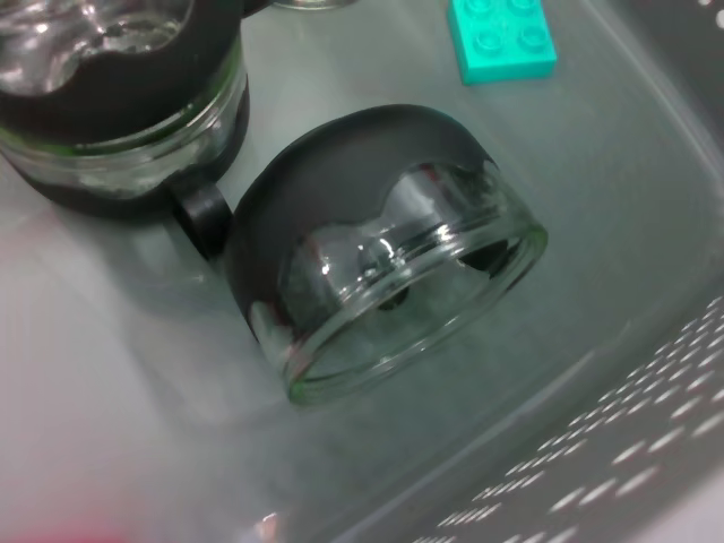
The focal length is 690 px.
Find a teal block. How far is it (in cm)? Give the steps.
Location: (502, 39)
Opposite edges: (455, 43), (548, 33)
Span in the image = √((548 - 455)² + (43 - 33)²) = 94 px
Real span ≈ 3.1 cm
Distance = focal length · real span / span in the image = 690 · 3.1 / 94 = 22.8 cm
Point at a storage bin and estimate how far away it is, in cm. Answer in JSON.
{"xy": [645, 182], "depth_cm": 22.7}
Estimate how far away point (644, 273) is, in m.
0.22
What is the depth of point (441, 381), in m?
0.20
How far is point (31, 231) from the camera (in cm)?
21.2
